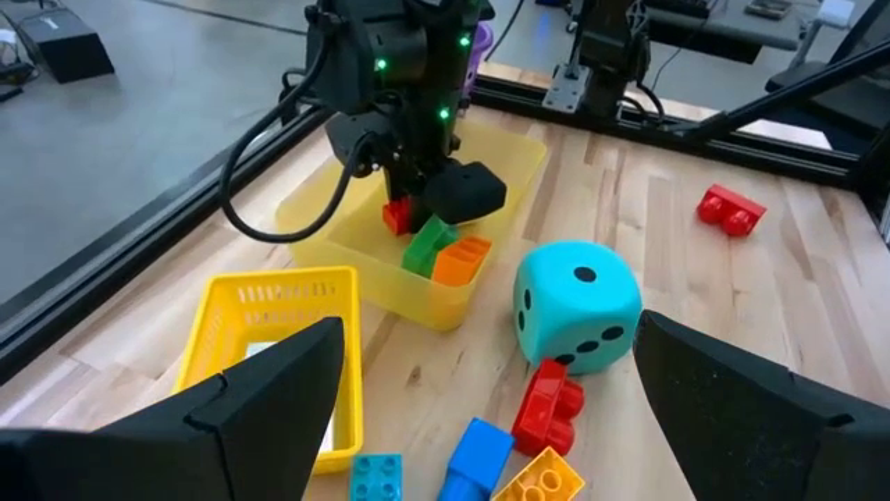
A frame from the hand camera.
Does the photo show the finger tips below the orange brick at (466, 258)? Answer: Yes.
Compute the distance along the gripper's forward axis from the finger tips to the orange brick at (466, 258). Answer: 25.9 cm.
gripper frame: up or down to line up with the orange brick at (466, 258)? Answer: Down.
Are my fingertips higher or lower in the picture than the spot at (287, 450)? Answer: Higher.
